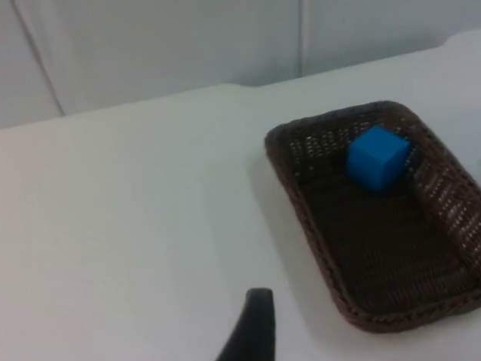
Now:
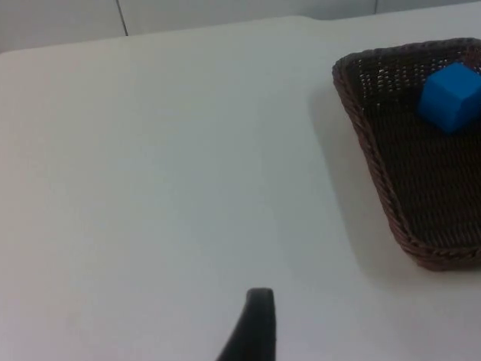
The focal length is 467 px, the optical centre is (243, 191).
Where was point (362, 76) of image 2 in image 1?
[292, 145]
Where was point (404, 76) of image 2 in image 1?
[331, 141]
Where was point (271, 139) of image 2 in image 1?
[213, 211]
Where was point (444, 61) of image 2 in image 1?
[365, 123]
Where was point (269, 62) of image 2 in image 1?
[205, 131]
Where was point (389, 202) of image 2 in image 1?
[327, 273]
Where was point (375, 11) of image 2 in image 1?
[300, 74]
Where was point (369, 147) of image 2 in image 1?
[304, 218]
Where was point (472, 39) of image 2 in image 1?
[387, 102]
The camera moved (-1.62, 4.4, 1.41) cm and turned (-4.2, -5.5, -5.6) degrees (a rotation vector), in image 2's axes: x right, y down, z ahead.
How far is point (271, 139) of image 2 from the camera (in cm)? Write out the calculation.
In image 1: (213, 211)
Lens distortion: small
Without the rotation = (213, 211) rotated by (4.2, 5.5, 5.6) degrees = (258, 176)
Shift in y = 176 − 139 = 37 px
Pixels from centre = 176 − 191 = -15 px
Depth = (focal length × move down − pixels from centre × move ahead) ÷ shift = (467 × 4.4 − (-15) × 1.41) ÷ 37 = (2054.8 − (-21.15)) ÷ 37 = 2075.95 ÷ 37 = 56.1 cm
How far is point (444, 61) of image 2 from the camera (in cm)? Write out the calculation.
In image 1: (365, 123)
Lens distortion: small
Without the rotation = (365, 123) rotated by (4.2, 5.5, 5.6) degrees = (424, 100)
Shift in y = 100 − 61 = 39 px
Pixels from centre = 100 − 191 = -91 px
Depth = (focal length × move down − pixels from centre × move ahead) ÷ shift = (467 × 4.4 − (-91) × 1.41) ÷ 39 = (2054.8 − (-128.31)) ÷ 39 = 2183.11 ÷ 39 = 56.0 cm
